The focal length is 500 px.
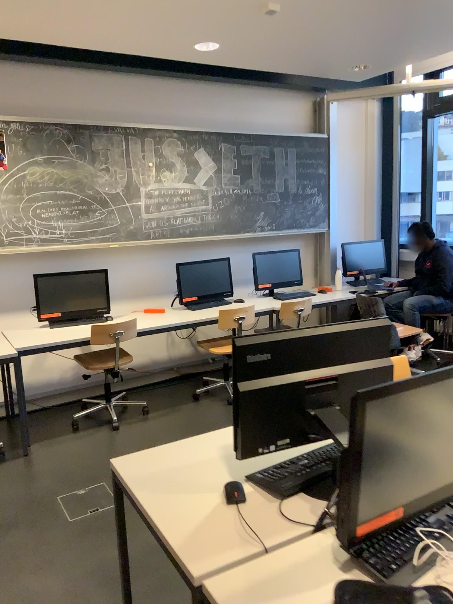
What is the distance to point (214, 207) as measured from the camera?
16.1ft

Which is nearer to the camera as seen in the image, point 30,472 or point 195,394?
point 30,472

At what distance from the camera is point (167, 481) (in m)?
1.59

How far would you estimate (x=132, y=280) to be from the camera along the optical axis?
4820 millimetres

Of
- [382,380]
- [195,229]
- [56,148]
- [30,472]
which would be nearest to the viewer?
[382,380]

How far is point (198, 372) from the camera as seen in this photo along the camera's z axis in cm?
493

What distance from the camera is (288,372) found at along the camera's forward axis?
1.57 metres

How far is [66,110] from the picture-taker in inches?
169

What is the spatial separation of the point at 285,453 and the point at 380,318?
0.55 meters

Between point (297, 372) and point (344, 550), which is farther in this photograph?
point (297, 372)

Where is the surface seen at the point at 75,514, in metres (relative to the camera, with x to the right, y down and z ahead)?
(-0.80, 1.17, 2.68)

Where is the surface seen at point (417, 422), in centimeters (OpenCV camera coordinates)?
(46, 31, 121)

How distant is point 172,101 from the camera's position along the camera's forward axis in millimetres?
4809

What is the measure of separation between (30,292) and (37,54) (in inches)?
76.2

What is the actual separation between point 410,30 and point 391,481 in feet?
11.5

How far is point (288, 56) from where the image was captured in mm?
4121

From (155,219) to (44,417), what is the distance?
1949 mm

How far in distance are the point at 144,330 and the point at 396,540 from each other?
3079mm

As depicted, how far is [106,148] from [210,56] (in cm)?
115

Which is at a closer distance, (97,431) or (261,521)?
(261,521)

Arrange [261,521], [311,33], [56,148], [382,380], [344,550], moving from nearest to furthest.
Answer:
[344,550], [261,521], [382,380], [311,33], [56,148]

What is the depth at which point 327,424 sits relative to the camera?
1.61 metres

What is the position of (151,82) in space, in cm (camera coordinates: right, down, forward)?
(-69, -198, 467)
